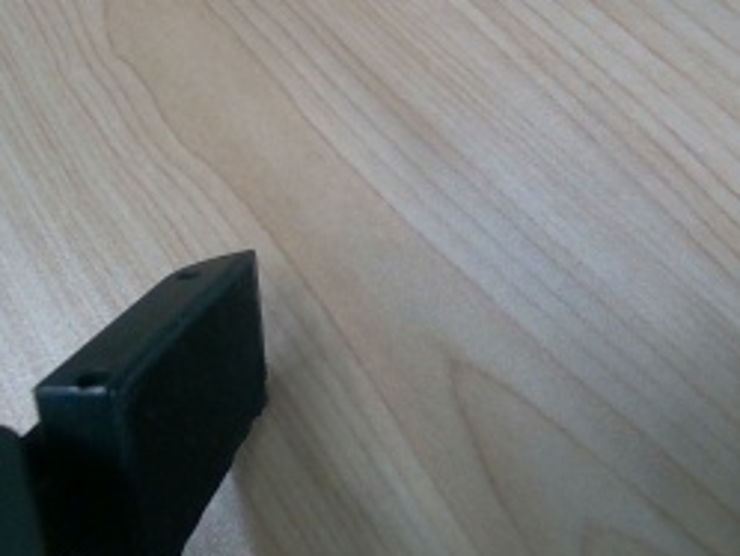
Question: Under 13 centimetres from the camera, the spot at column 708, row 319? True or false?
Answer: true

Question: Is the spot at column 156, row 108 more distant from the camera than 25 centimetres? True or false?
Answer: false

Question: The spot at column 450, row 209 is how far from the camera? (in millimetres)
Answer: 115 millimetres

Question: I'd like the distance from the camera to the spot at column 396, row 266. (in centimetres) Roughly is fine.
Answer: 11 centimetres

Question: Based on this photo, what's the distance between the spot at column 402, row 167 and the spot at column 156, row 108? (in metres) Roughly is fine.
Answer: 0.05 metres

